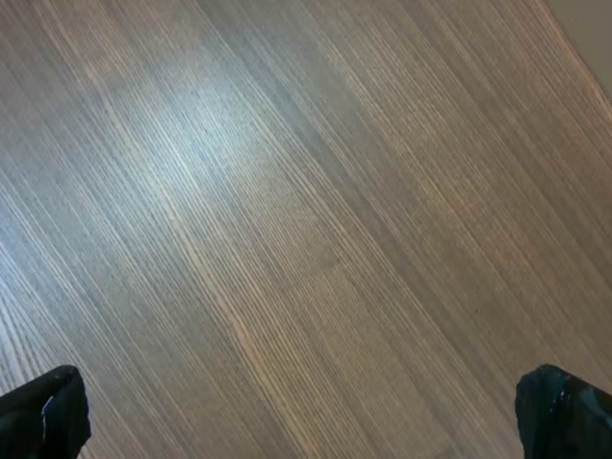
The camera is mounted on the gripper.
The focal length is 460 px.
Is point (222, 445) farther from the camera than point (508, 164), or is it the other way around? point (508, 164)
How much distance separates the camera from point (366, 416), in inches? 13.4
Distance between point (175, 54) and point (117, 387) please
[inches] 10.1
